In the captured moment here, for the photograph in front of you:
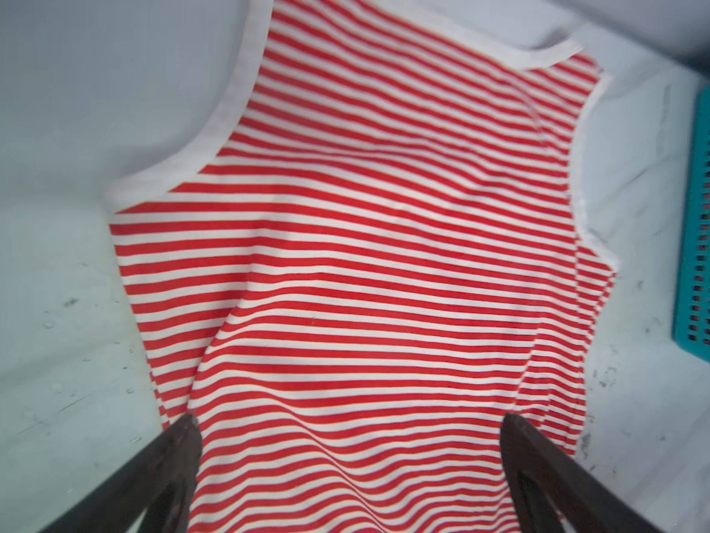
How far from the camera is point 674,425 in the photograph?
0.365 m

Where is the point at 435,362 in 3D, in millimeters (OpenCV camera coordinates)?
(62, 69, 230)

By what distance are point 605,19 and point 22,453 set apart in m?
0.501

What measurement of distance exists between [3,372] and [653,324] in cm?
53.3

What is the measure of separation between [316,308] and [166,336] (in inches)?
3.29

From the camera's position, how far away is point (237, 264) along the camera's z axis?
17.2 cm

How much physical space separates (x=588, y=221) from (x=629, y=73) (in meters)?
0.141

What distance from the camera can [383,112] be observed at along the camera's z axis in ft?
0.645

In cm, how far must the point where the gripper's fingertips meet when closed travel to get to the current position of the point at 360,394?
11.8

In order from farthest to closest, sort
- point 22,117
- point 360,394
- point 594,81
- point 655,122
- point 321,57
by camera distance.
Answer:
point 655,122 → point 594,81 → point 360,394 → point 321,57 → point 22,117

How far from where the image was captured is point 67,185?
0.469 ft

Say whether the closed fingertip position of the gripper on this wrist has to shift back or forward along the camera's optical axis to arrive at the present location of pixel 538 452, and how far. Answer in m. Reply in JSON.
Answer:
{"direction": "back", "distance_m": 0.018}

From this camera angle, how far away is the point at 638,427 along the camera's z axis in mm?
337

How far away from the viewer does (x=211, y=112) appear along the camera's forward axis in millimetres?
162

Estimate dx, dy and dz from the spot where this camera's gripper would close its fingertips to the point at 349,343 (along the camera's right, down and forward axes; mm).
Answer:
(-5, -1, 107)

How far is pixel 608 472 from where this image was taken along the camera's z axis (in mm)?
323

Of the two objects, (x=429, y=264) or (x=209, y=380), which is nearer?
(x=209, y=380)

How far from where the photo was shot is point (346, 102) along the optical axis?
18.7 centimetres

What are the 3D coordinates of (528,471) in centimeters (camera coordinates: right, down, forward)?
(4.8, 5.3, 8.3)

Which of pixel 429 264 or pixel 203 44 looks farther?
pixel 429 264

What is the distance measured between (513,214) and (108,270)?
27.4 centimetres

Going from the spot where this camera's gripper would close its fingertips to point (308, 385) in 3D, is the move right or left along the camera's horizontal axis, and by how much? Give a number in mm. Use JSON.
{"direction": "left", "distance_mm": 31}

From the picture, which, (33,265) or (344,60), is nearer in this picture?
(33,265)

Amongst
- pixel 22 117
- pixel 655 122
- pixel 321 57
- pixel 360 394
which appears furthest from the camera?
pixel 655 122

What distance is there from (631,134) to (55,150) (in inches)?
17.53

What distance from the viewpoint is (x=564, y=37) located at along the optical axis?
24.9 centimetres

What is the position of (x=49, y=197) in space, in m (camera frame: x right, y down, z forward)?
(-0.145, -0.030, 0.141)
